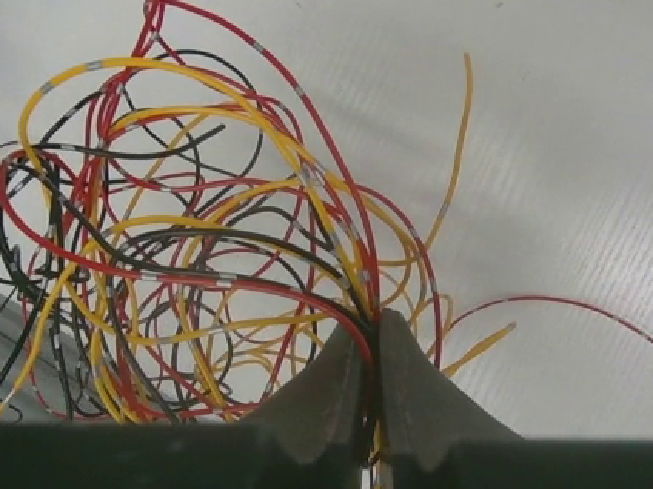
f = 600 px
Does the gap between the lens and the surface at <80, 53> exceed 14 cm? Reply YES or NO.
YES

